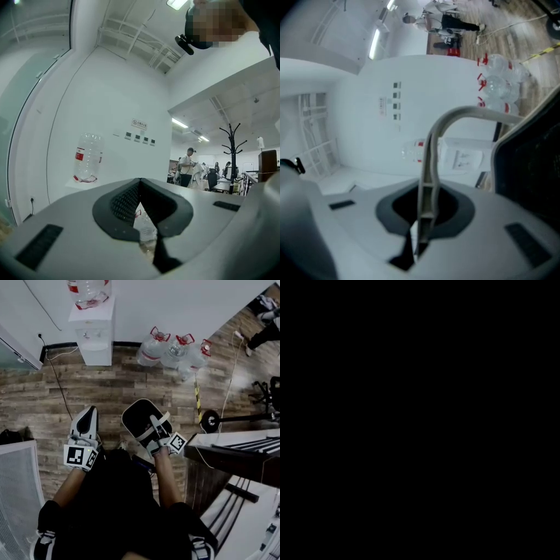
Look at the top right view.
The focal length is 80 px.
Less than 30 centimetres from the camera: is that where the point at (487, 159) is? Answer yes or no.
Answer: No.
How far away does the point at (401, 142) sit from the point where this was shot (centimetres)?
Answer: 111.7 centimetres.
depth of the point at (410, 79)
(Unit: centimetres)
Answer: 84.3 centimetres.
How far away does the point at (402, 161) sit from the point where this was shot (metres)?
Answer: 1.207 metres.
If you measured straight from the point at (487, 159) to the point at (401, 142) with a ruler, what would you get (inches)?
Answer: 41.8 inches.
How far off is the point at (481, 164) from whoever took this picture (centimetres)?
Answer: 72.2 centimetres.
